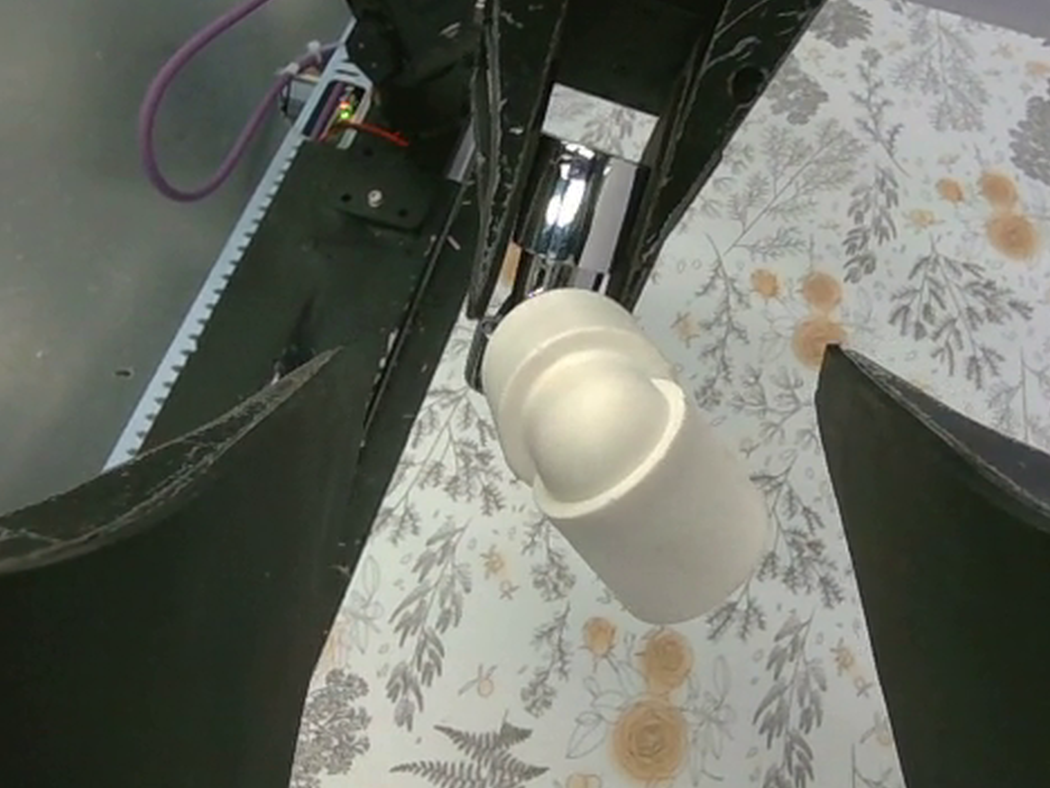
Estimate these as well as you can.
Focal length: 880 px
(1) what depth is the white plastic cylinder near (638, 481) at
Answer in millimeters. No need to be exact. Number only.
Solution: 144
(2) I'm curious how wide the white plastic cylinder near (638, 481) is. Answer in millimeters. No need to be exact. Number only.
Solution: 32
(3) How long is the white plastic cylinder near (638, 481) physically (millimeters)? No need to be exact. Number only.
Solution: 69
